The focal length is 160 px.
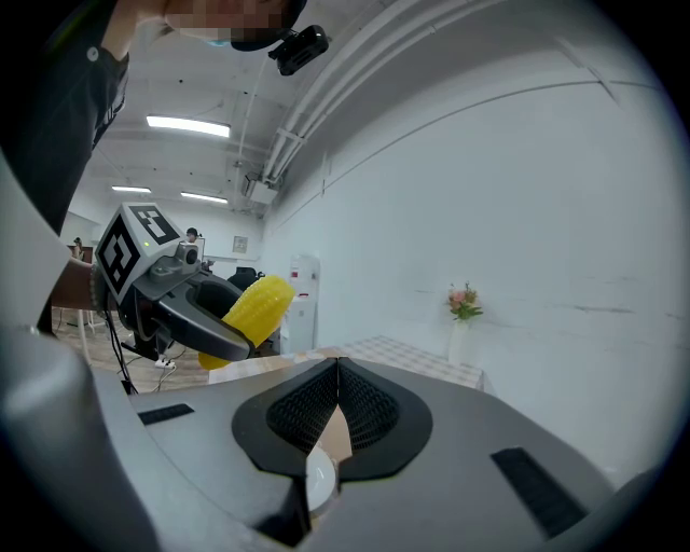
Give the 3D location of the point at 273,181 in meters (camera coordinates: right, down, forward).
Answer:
(-1.247, -1.730, 2.568)

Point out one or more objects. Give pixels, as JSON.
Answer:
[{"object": "corn cob", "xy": [250, 314]}]

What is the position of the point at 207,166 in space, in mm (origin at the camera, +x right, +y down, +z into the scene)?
(-3065, -2525, 2638)

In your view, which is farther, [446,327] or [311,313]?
[311,313]

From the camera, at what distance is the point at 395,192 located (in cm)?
97.6

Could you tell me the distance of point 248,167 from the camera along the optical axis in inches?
107.11

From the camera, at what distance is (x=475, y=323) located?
0.58m

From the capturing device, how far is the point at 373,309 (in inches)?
42.41

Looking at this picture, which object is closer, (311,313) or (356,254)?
(356,254)

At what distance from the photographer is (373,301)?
3.552 feet

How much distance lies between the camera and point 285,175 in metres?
3.30

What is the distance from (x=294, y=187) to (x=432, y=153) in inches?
99.84

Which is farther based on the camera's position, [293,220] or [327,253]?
[293,220]

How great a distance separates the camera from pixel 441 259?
73.4cm

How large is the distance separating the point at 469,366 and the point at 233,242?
5680 millimetres

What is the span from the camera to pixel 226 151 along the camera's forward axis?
225.1 centimetres

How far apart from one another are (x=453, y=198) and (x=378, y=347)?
2.778 feet

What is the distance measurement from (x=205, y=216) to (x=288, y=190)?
3.10m
